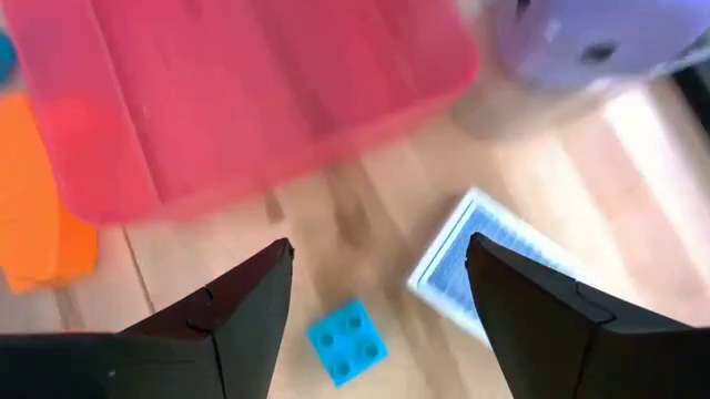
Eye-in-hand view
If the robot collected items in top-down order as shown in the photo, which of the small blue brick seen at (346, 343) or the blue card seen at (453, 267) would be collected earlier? The blue card.
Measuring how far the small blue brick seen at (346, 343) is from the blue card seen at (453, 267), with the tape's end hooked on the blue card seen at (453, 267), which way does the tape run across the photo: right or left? Left.
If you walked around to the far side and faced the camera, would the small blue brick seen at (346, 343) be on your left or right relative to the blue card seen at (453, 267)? Right.
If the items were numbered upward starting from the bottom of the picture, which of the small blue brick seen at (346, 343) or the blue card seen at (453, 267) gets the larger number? The blue card.
